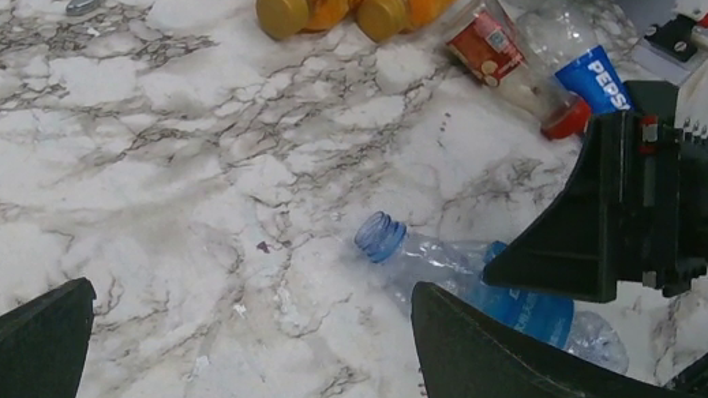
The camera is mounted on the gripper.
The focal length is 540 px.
A vertical line starts at the photo's centre and slides sideways. To reach a side edge without ever crossing the red cap located at (x=573, y=123), which way should it slide, right or left?
=> Left.
Sweeping right in the camera image, does the gripper travel toward or away from the blue-labelled bottle located at (x=412, y=259)?
=> Toward.
Would a block dropped immediately to the image-right of the red cap located at (x=573, y=123) crowd the space between the red cap located at (x=573, y=123) and the blue-labelled bottle located at (x=412, y=259)?
=> No.
